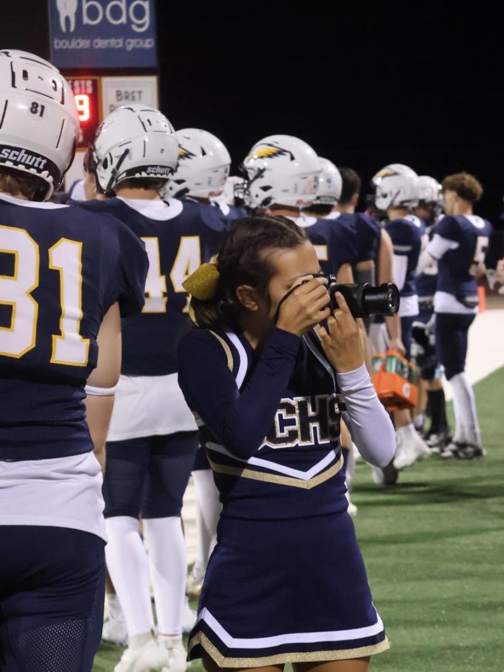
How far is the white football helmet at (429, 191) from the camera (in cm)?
2261.7
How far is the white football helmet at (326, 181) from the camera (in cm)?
1471.9
